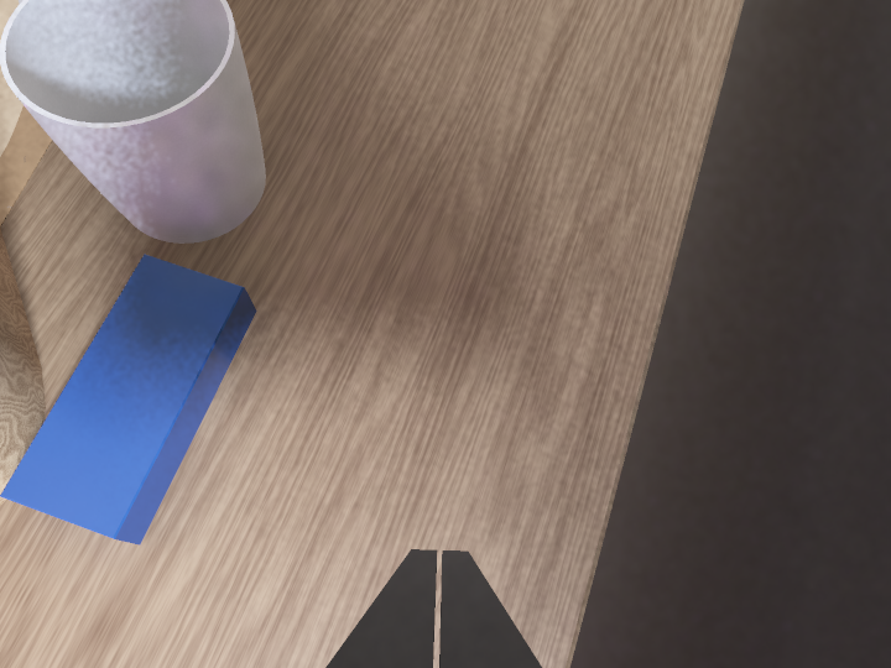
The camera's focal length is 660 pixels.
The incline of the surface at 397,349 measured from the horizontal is 0 deg.
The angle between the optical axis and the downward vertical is 23 deg.
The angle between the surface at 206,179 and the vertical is 4 deg.
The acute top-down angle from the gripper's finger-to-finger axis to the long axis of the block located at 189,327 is 73 deg.
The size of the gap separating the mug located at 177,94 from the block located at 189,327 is 15 mm.
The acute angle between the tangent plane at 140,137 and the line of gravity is 1 deg.
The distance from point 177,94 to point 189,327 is 109 mm.
